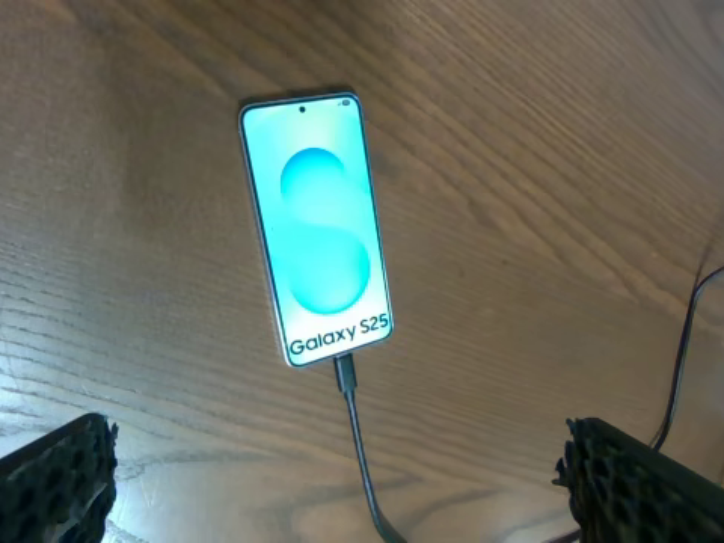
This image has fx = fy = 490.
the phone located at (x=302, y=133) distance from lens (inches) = 10
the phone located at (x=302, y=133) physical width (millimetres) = 68
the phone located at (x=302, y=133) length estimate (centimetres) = 14
